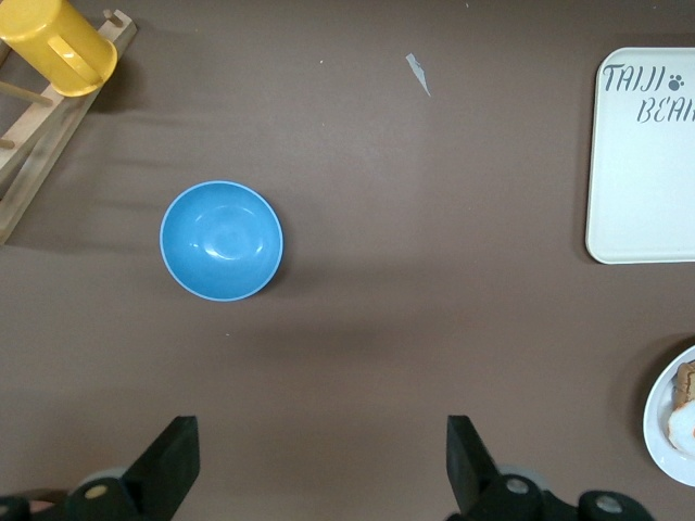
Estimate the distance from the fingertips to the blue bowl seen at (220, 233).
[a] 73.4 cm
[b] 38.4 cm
b

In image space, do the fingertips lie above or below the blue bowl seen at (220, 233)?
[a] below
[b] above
a

